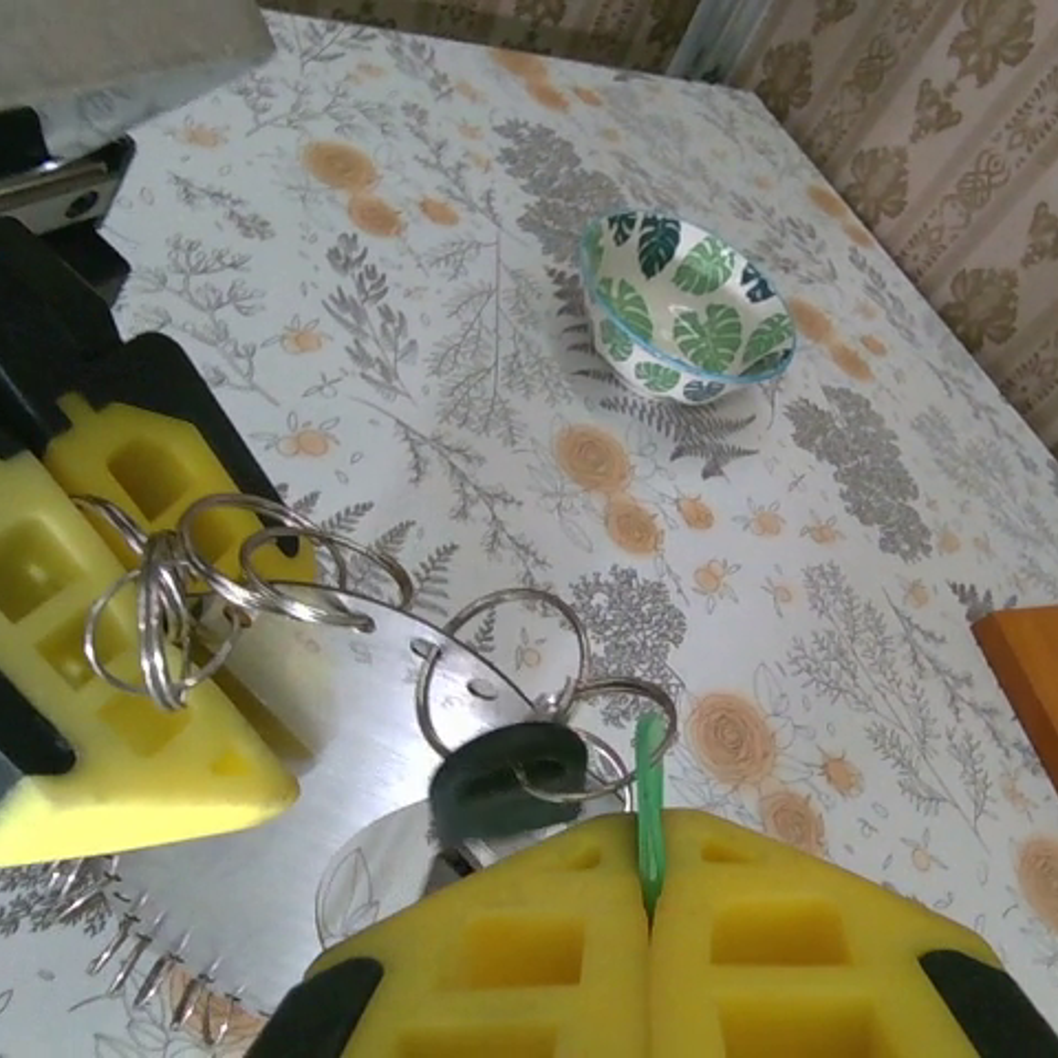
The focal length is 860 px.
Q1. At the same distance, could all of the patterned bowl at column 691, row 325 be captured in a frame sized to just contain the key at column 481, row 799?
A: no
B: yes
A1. A: no

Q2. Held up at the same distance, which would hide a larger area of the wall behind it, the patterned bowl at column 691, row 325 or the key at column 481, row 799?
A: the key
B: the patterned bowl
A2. B: the patterned bowl

